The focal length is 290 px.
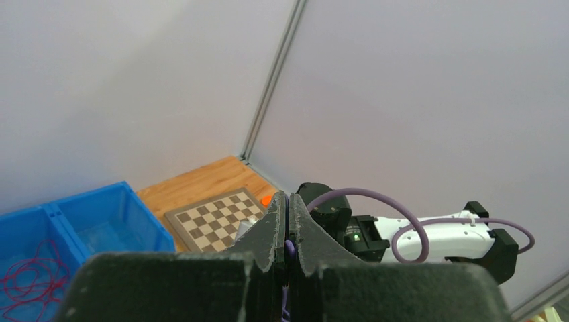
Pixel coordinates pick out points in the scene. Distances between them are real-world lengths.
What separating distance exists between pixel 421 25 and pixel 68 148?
0.891 metres

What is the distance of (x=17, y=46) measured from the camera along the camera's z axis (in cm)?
43.5

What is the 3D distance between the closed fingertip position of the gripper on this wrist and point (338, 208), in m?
0.224

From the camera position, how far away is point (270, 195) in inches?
40.68

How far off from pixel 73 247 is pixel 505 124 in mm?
999

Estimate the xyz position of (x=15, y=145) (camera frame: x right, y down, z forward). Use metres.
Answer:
(-0.488, -0.032, 0.509)

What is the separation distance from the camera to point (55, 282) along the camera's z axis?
1.845 ft

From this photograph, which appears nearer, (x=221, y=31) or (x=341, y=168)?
(x=221, y=31)

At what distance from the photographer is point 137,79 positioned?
0.627m

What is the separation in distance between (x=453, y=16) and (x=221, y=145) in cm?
79.4

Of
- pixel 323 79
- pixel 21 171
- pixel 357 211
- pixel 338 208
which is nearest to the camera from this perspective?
pixel 338 208

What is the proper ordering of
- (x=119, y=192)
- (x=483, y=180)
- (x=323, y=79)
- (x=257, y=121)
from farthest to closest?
(x=257, y=121) → (x=323, y=79) → (x=483, y=180) → (x=119, y=192)

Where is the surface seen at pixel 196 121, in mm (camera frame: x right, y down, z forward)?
(-278, -125, 861)

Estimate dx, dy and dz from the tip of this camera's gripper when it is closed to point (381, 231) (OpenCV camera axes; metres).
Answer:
(0.136, 0.082, 0.275)

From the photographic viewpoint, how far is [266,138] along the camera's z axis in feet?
3.744

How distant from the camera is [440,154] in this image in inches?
32.70

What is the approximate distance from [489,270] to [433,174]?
44.0 centimetres

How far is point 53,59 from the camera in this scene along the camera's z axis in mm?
481

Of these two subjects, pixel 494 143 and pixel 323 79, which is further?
pixel 323 79

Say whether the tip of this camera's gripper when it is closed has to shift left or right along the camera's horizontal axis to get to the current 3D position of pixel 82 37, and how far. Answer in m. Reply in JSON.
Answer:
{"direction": "left", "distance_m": 0.359}

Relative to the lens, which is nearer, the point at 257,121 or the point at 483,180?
the point at 483,180

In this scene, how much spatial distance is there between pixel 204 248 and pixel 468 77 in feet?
2.648

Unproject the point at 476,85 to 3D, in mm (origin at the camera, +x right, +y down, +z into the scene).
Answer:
(480, -202, 741)

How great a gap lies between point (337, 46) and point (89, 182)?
30.52 inches

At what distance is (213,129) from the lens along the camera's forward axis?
95.1cm

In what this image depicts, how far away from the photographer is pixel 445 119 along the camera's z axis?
0.799 m

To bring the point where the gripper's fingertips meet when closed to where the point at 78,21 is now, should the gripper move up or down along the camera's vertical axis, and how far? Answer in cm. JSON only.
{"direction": "up", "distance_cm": 25.5}
